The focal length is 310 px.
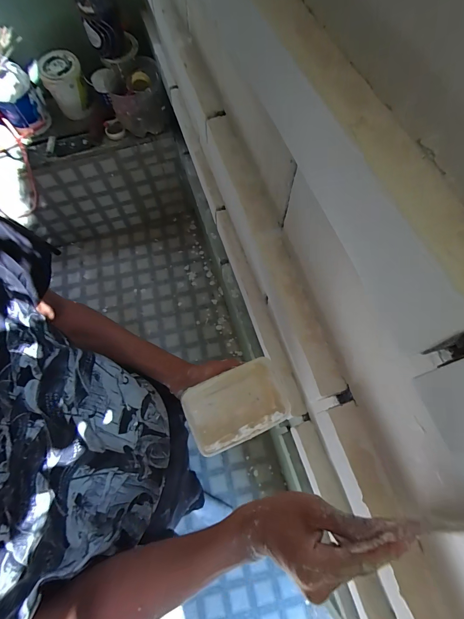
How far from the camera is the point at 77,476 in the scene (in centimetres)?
30.7

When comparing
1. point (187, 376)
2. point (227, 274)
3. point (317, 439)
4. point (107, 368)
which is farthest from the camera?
point (227, 274)

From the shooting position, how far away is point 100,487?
1.147ft

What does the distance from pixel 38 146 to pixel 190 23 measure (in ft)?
3.144

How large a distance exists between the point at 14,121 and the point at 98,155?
347 mm

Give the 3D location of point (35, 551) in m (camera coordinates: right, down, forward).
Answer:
(-0.155, 0.191, 0.241)

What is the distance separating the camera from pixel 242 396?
561 millimetres

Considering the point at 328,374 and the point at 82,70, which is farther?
the point at 82,70

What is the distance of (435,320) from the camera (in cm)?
18.5

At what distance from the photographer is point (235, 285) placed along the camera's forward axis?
1.119 metres

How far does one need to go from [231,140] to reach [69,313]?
46.3 cm

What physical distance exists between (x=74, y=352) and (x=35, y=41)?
158.4 centimetres

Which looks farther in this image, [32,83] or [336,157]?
[32,83]

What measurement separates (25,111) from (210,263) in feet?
3.452

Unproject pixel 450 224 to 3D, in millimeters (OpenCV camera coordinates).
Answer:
(132, -51, 184)

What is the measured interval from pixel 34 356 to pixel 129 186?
1.471 meters

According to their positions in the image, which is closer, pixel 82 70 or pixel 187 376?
pixel 187 376

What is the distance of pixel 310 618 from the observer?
118.7 centimetres

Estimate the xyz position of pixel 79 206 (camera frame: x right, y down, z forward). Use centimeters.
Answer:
(-77.4, -52.3, 154.8)

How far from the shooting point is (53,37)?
1217 millimetres

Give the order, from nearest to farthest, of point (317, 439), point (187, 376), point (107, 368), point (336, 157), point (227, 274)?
point (336, 157) → point (107, 368) → point (187, 376) → point (317, 439) → point (227, 274)

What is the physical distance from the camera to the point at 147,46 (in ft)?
4.112

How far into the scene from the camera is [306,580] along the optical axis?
0.242 metres
